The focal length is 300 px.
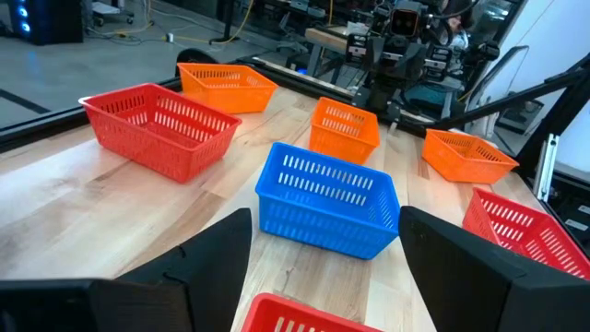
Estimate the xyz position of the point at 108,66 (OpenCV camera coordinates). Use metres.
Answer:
(-1.728, -0.931, 2.696)

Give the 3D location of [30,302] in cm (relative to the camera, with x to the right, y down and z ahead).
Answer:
(-3.2, 1.6, 3.6)

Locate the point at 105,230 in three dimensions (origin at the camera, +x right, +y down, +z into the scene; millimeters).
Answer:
(-173, 55, 267)

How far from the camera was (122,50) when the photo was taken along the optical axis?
10.163 ft

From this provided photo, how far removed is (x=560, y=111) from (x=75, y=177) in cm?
89.1

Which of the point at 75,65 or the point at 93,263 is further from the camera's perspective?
the point at 75,65

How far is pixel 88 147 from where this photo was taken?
14.03 inches

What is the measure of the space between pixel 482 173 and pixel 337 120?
0.971 ft

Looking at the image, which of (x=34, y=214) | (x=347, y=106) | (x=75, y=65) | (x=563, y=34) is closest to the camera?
(x=34, y=214)

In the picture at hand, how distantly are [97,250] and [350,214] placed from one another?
0.272 metres

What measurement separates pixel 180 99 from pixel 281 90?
36.0 cm

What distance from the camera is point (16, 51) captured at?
2444 millimetres

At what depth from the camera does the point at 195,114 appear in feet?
1.370

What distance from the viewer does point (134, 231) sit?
275 mm

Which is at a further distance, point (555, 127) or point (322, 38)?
point (322, 38)

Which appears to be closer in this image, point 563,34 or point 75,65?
point 563,34

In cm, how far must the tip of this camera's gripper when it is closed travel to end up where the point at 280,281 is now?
18.5

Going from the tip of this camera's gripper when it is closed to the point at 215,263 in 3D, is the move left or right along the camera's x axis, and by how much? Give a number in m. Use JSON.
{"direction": "left", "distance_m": 0.030}

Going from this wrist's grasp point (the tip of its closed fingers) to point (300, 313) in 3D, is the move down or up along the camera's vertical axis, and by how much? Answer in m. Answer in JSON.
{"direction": "down", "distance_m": 0.072}

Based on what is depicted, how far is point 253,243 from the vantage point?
30.2cm

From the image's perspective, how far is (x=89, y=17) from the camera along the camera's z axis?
3.171 m

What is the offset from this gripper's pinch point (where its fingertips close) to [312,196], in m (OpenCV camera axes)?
(0.010, 0.018, 0.285)

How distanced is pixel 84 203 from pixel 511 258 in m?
0.335

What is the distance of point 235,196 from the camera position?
14.01 inches

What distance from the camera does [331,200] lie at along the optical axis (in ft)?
1.303

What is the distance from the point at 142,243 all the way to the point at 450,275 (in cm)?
26.4

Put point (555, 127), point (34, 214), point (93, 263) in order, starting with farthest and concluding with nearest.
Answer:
point (555, 127)
point (34, 214)
point (93, 263)
